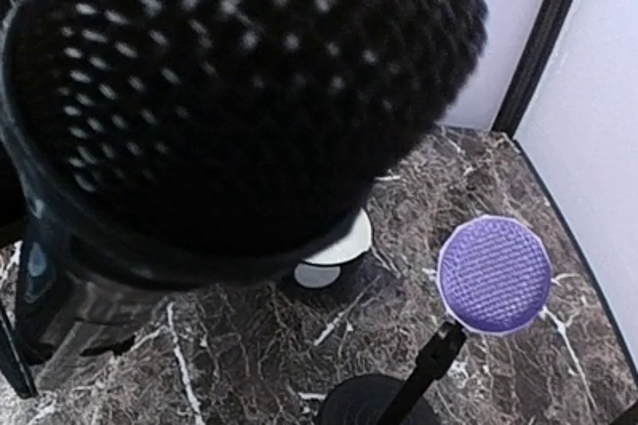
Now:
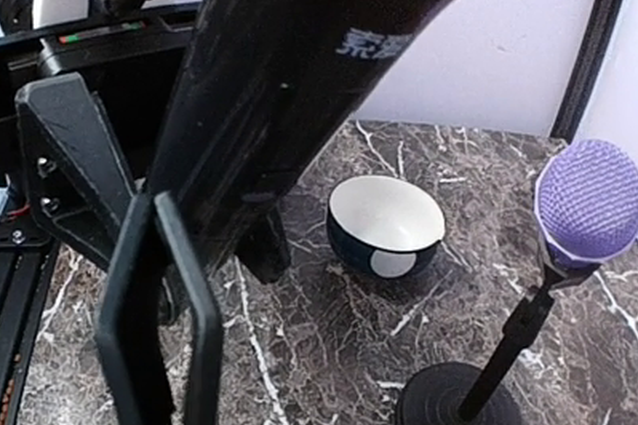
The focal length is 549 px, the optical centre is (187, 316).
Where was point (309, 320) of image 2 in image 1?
[233, 330]
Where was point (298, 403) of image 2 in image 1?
[219, 415]
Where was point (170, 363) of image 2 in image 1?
[96, 375]
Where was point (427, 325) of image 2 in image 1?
[351, 333]
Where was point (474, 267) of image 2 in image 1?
[402, 272]
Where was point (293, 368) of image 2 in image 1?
[215, 380]
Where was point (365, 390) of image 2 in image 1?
[286, 402]
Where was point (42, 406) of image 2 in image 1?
out of view
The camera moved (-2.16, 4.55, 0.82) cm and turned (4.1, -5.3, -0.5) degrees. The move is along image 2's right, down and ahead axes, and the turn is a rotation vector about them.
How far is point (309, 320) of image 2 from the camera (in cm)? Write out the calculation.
In image 1: (233, 330)
Lens distortion: small
Corrected for the turn = (233, 330) rotated by (-4.1, 5.3, 0.5) degrees = (285, 371)
Disparity in y = 371 − 320 = 51 px
Pixels from centre = 371 − 316 = 55 px
Depth = (focal length × move down − pixels from centre × move ahead) / disparity = (549 × 4.55 − 55 × 0.82) / 51 = (2497.95 − 45.1) / 51 = 2452.85 / 51 = 48.1 cm
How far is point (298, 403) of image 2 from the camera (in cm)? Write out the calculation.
In image 1: (219, 415)
Lens distortion: small
Corrected for the turn = (219, 415) rotated by (-4.1, 5.3, 0.5) degrees = (270, 458)
Disparity in y = 458 − 403 = 55 px
Pixels from centre = 458 − 316 = 142 px
Depth = (focal length × move down − pixels from centre × move ahead) / disparity = (549 × 4.55 − 142 × 0.82) / 55 = (2497.95 − 116.44) / 55 = 2381.51 / 55 = 43.3 cm
